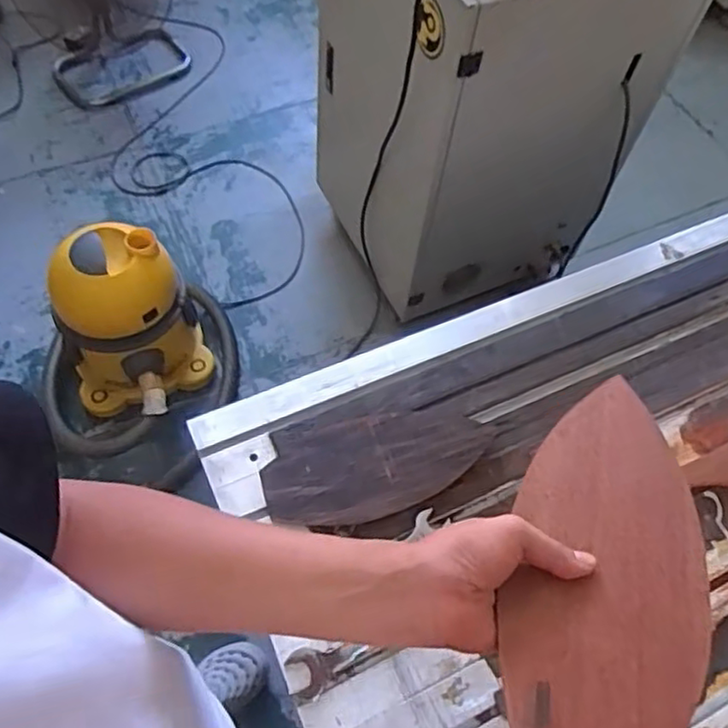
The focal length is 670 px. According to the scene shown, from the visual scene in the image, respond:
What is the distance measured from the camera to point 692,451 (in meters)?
0.868

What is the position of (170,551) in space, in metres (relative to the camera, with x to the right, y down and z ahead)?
(-0.116, 0.113, 0.402)

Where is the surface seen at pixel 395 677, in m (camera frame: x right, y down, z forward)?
(0.034, 0.336, 0.717)

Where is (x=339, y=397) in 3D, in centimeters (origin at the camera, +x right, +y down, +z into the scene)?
(-3.2, 4.4, 87.8)

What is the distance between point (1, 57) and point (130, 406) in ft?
4.955

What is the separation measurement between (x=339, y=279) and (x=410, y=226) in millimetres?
357

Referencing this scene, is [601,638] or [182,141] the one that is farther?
[182,141]

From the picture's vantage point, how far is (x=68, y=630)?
1.073 feet

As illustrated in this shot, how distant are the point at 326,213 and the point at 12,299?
3.030 feet

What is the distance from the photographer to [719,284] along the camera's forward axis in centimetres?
102.0

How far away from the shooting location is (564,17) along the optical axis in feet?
3.711

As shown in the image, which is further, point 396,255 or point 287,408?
point 396,255

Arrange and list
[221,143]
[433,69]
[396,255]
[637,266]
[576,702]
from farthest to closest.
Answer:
1. [221,143]
2. [396,255]
3. [433,69]
4. [637,266]
5. [576,702]

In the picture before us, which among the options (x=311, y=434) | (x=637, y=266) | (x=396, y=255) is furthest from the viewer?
(x=396, y=255)

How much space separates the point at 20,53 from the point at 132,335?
1.491 m

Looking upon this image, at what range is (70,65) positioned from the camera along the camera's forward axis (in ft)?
7.508

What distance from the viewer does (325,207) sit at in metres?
2.091

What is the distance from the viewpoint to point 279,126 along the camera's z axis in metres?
2.209

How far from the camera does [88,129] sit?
7.238 ft

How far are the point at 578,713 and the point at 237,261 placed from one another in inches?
67.37

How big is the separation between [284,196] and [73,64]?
0.946 metres

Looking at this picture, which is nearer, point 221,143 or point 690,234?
point 690,234

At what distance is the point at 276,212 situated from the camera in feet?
6.735
